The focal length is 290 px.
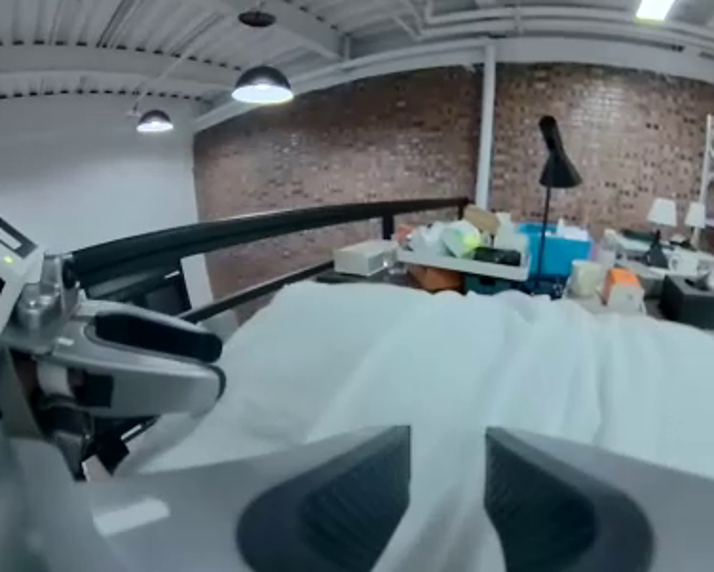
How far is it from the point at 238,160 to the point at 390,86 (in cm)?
298.8

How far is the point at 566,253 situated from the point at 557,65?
242.3 cm

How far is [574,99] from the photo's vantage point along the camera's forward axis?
180.9 centimetres

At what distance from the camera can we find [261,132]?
13.938 feet

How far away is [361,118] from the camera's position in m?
3.19

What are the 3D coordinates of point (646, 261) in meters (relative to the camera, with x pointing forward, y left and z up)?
(1.126, -1.678, 0.161)

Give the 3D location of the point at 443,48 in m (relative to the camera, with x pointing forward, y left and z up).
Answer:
(2.267, -0.689, 2.358)

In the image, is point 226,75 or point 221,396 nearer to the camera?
point 221,396

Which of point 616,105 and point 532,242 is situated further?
point 616,105

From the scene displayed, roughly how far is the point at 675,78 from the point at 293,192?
4.67 meters

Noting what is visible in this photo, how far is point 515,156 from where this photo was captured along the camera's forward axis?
229.4 centimetres

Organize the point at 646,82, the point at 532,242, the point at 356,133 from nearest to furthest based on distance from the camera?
the point at 532,242
the point at 646,82
the point at 356,133

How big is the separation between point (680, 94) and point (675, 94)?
0.06m

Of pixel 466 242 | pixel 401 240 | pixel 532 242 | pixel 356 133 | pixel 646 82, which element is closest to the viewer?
pixel 466 242

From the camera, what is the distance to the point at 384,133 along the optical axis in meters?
3.07

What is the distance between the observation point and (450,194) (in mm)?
2803

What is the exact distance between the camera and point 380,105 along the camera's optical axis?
3.00 m

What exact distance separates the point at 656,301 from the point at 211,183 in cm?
640.7

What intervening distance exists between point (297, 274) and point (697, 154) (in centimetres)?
328.6

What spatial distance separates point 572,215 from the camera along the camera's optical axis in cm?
210.1

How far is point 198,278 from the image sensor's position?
20.287 ft

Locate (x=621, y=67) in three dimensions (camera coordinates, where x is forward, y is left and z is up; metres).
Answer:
(1.440, -2.163, 2.038)

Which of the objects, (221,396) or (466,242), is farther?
(466,242)
